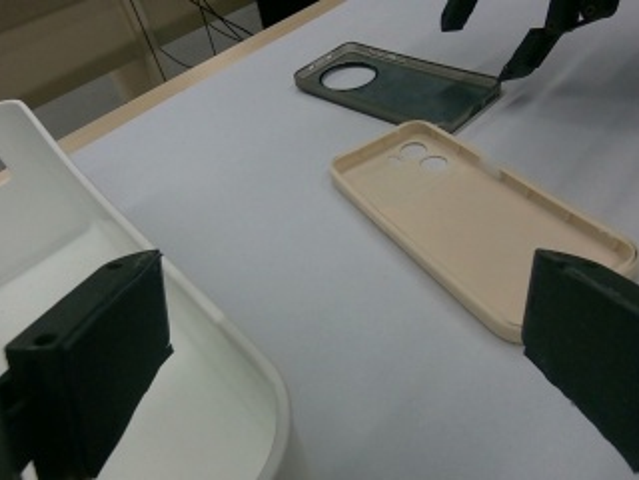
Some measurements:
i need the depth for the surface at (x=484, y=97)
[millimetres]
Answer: I'd say 334 millimetres.
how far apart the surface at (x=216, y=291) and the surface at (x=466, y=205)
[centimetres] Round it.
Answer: Best guess: 15 centimetres.
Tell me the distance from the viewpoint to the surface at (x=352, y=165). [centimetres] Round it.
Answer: Close to 30 centimetres.
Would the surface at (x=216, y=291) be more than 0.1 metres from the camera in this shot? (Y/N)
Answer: Y
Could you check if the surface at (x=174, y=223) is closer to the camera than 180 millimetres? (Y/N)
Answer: N
